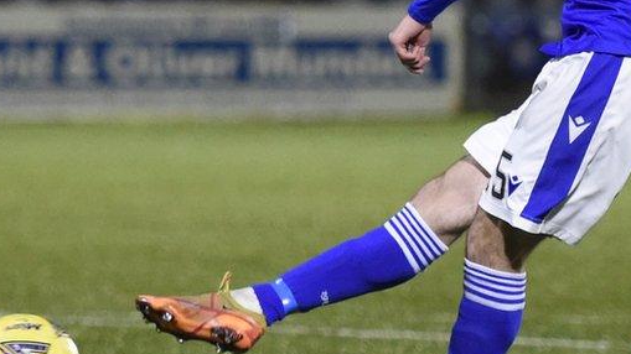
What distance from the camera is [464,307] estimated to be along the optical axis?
9.35 metres

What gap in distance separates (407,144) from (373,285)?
22848 millimetres

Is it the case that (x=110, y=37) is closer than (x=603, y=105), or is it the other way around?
(x=603, y=105)

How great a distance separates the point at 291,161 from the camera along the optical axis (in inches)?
1156

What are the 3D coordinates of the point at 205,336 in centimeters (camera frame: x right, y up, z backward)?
(-26, -37, -934)

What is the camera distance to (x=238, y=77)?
3805 centimetres

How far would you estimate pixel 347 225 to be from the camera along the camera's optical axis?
21.0m

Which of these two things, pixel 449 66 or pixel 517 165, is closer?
pixel 517 165

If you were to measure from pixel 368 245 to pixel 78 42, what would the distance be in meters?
27.4

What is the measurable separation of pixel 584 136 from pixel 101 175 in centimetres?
1791

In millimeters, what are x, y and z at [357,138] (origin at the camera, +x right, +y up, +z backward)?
(361, 334, -34234)

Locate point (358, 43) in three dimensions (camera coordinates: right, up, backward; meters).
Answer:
(0.42, 1.28, -38.44)

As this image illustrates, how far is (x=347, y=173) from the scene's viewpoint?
2714 cm

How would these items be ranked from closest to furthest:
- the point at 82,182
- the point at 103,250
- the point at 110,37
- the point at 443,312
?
the point at 443,312 < the point at 103,250 < the point at 82,182 < the point at 110,37

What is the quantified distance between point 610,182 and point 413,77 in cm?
2936

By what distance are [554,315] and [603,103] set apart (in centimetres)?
591

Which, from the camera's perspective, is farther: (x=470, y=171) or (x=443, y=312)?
(x=443, y=312)

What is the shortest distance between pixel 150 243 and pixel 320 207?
371cm

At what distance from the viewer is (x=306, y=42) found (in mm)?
38242

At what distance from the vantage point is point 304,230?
20.6 meters

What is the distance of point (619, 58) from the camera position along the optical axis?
9.10 meters

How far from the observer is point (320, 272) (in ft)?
32.0

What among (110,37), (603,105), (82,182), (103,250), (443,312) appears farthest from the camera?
(110,37)
